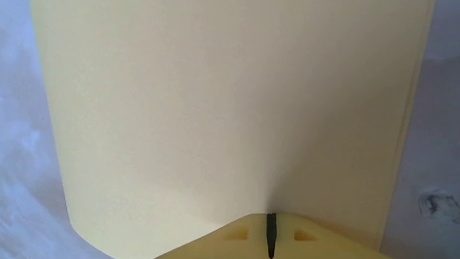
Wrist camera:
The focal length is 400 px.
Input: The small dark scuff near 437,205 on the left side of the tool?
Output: nope
